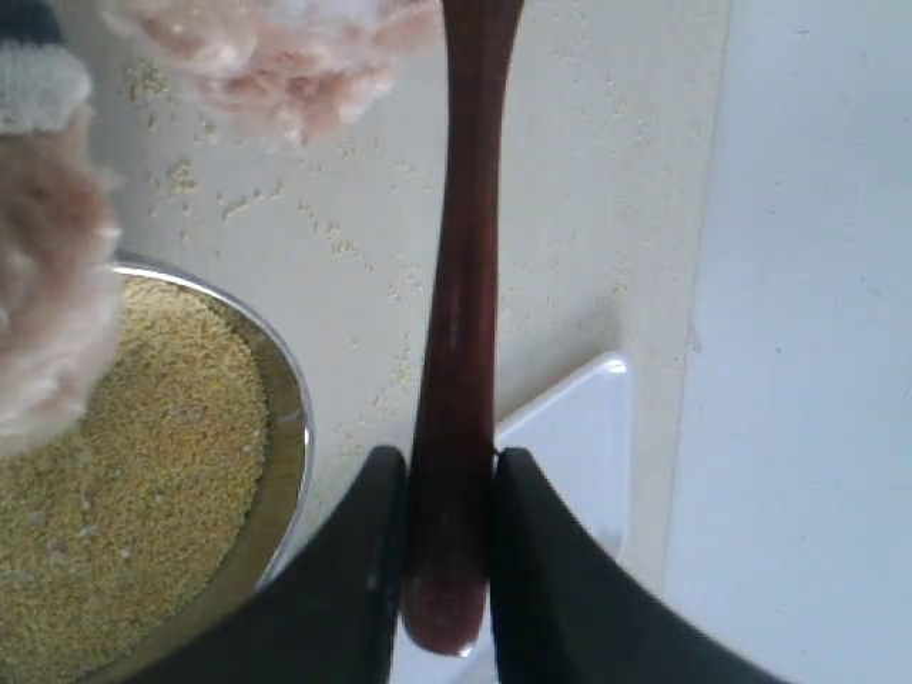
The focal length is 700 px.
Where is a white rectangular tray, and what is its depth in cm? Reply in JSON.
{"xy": [572, 428], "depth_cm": 45.5}
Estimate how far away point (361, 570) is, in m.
0.079
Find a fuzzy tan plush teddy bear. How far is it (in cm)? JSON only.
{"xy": [285, 56], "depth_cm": 15.0}
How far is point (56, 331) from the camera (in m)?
0.098
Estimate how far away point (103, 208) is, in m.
0.114
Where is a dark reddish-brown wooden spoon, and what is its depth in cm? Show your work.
Pixel: (465, 257)
Endpoints: (429, 324), (495, 328)
Size in pixels = √((495 - 429)² + (328 - 324)²) = 66 px
Physical size ≈ 1.1 cm
Depth = focal length · physical size / size in pixels = 700 · 1.1 / 66 = 11.7 cm
